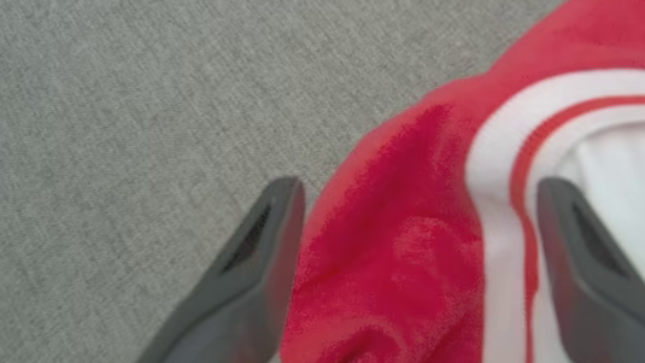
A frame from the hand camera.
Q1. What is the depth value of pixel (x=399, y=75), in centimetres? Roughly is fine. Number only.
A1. 19

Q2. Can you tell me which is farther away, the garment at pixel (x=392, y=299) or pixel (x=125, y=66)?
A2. pixel (x=125, y=66)

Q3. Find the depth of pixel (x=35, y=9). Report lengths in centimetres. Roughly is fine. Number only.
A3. 23

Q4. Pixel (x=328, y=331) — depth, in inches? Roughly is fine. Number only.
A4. 6

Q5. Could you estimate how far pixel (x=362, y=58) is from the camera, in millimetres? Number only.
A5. 194

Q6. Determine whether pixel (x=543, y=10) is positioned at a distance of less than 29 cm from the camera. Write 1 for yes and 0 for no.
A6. 1

